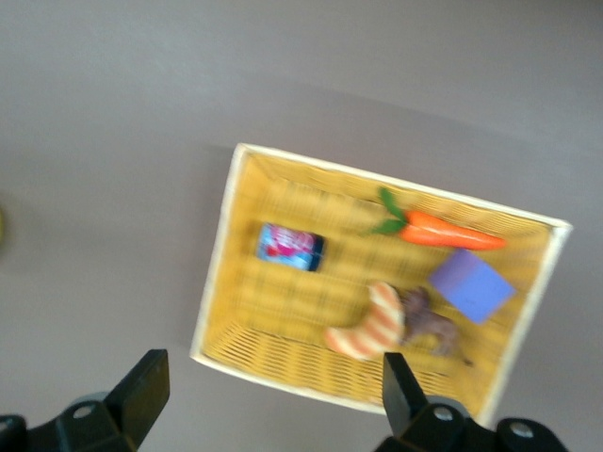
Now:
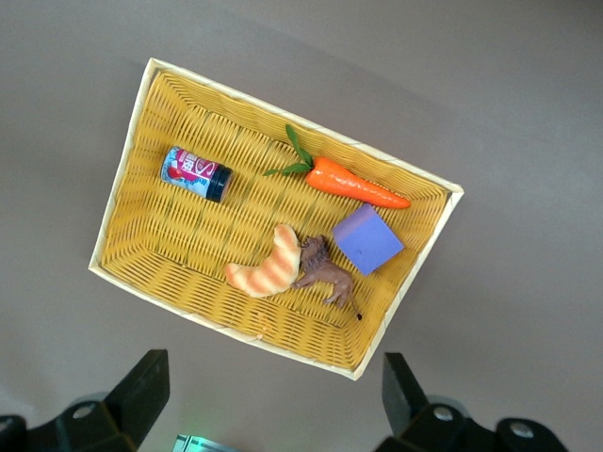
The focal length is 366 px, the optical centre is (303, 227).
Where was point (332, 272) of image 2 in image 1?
[434, 322]
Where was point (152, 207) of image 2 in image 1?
[244, 285]
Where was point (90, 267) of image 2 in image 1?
[192, 356]
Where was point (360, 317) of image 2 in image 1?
[469, 364]
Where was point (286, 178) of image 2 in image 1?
[376, 235]
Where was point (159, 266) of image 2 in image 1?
[257, 341]
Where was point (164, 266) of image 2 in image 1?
[261, 340]
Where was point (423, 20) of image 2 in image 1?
[495, 60]
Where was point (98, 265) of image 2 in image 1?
[200, 352]
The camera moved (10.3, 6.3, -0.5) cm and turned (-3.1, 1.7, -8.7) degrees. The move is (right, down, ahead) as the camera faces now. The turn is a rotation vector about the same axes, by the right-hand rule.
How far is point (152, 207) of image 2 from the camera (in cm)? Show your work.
Same point in image 1: (244, 285)
Lens distortion: small
Without the rotation = (244, 285) rotated by (3.1, -1.7, 8.7) degrees = (227, 255)
Disparity in x = 227 - 152 = 75 px
Pixels from centre = 227 - 303 = -76 px
Depth = (focal length * move right - pixels from centre * move ahead) / disparity = (366 * 10.3 - (-76) * (-0.5)) / 75 = (3769.8 - 38) / 75 = 3731.8 / 75 = 49.8 cm
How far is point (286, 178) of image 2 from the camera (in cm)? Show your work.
Same point in image 1: (376, 235)
Lens distortion: small
Without the rotation = (376, 235) rotated by (3.1, -1.7, 8.7) degrees = (364, 225)
Disparity in x = 364 - 286 = 78 px
Pixels from centre = 364 - 303 = 61 px
Depth = (focal length * move right - pixels from centre * move ahead) / disparity = (366 * 10.3 - 61 * (-0.5)) / 78 = (3769.8 - (-30.5)) / 78 = 3800.3 / 78 = 48.7 cm
